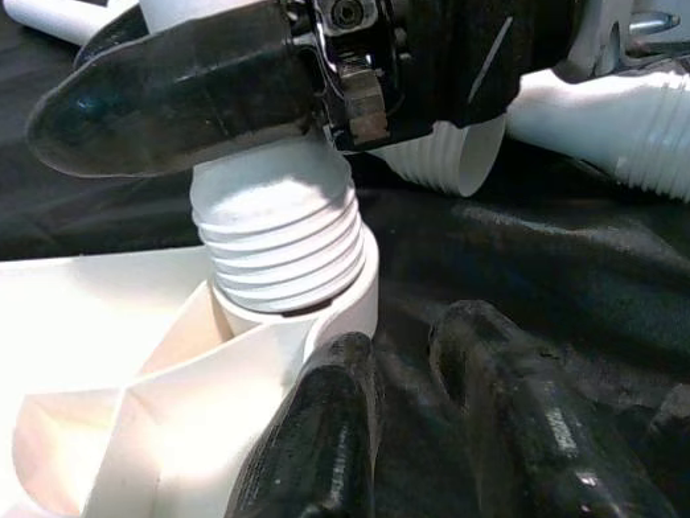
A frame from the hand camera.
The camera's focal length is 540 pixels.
<question>By how much does the camera's distance to the point at 35,340 exceed its distance to the point at 358,354?</question>
<answer>About 10.7 centimeters further away.</answer>
